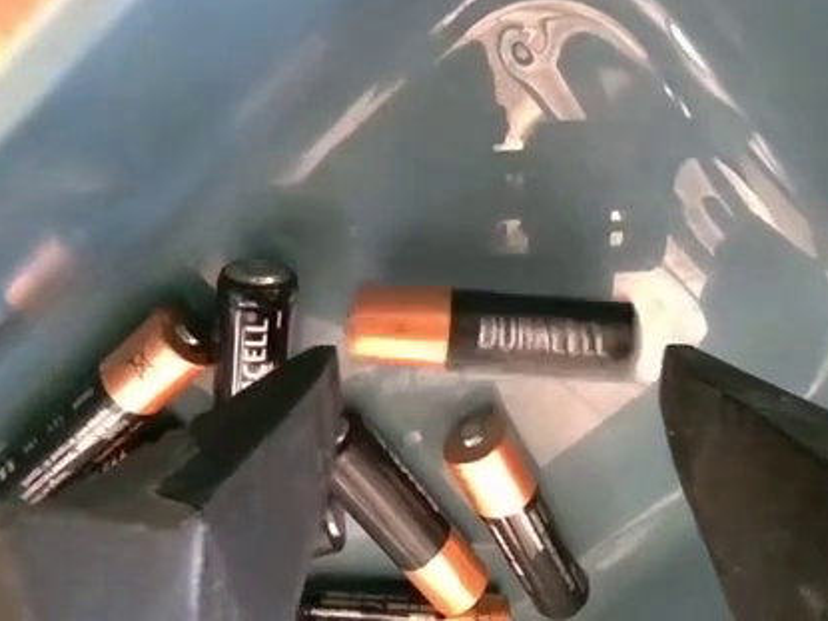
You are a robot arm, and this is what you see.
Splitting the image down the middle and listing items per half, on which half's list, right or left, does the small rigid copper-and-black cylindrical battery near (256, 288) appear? left
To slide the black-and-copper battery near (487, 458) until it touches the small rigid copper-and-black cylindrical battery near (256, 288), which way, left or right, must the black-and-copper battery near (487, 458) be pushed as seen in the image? left
